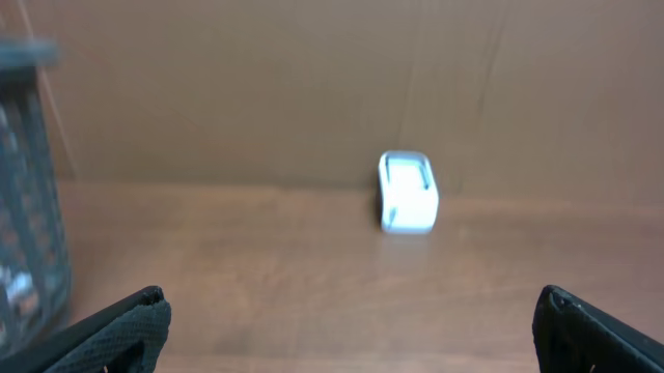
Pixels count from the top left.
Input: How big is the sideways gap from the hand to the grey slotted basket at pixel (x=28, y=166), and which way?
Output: left 0.257 meters
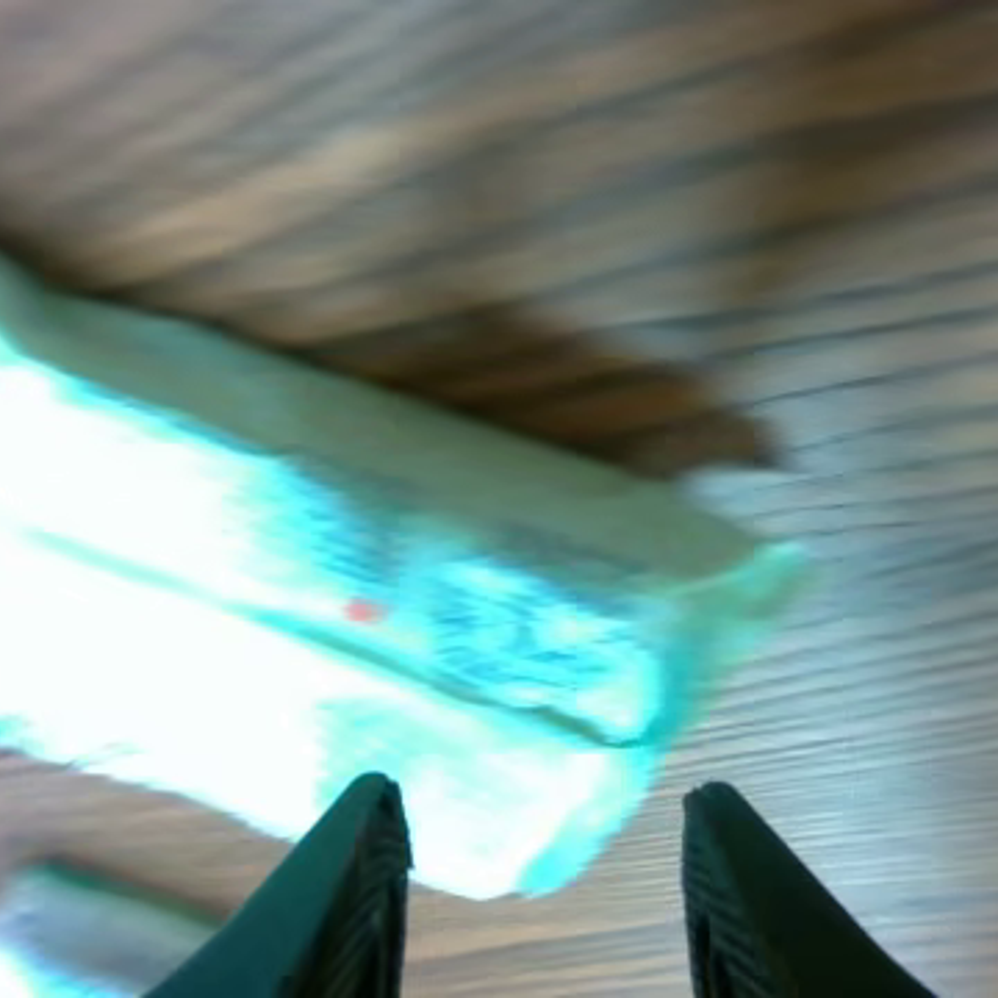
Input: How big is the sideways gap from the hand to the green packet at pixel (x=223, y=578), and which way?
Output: left 0.041 meters
